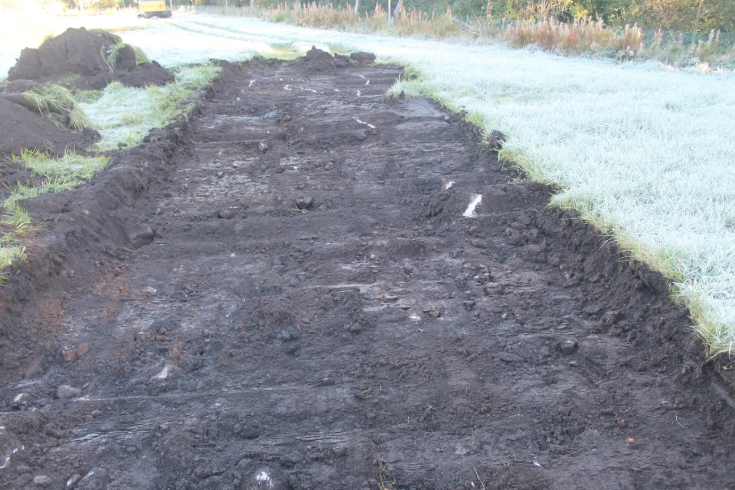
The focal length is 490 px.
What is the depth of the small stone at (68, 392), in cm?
254.1
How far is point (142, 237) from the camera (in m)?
4.129
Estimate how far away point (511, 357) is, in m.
2.688
